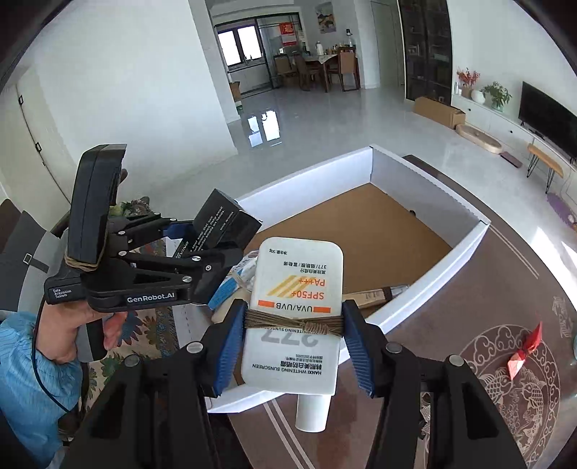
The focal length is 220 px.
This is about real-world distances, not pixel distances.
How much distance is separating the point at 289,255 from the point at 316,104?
136.93 inches

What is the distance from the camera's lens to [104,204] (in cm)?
9.4

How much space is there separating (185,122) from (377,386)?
6.808 ft

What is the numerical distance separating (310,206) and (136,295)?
0.41 meters

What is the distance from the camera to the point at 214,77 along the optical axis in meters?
2.33

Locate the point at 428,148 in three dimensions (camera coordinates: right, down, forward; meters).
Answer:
(1.267, -0.926, 1.632)

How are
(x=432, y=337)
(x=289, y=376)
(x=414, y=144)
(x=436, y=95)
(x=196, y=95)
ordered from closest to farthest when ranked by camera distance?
(x=289, y=376) → (x=432, y=337) → (x=196, y=95) → (x=414, y=144) → (x=436, y=95)

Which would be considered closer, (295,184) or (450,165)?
(295,184)

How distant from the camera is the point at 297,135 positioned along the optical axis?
6.990ft

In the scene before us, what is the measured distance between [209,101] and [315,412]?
6.805 ft

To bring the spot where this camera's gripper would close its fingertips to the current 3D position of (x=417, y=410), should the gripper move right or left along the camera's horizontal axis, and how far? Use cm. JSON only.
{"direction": "right", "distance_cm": 3.5}

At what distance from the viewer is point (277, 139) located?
2143 mm

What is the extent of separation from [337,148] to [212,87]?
1.23 m

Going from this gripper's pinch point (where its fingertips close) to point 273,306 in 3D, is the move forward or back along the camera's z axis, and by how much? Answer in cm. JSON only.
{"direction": "back", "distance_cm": 1.9}

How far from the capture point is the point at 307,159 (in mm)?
1764

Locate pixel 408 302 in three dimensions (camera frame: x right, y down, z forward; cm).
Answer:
(13.0, 6.1, 22.1)

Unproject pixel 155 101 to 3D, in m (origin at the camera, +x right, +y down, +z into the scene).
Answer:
(-1.106, -1.181, 1.242)

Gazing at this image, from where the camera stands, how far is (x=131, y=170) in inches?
59.74

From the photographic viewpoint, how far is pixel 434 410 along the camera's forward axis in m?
0.05

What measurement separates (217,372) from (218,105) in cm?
207.1

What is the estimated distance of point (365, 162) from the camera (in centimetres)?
46.9

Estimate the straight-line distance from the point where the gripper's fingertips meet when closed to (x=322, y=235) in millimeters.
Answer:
318

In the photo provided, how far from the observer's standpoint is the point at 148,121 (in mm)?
1325

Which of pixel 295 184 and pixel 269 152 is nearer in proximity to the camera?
pixel 295 184

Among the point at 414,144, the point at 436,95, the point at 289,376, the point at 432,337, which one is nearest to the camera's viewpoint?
the point at 289,376

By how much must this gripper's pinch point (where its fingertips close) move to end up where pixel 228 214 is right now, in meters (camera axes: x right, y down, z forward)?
(-0.059, -0.067, 0.068)
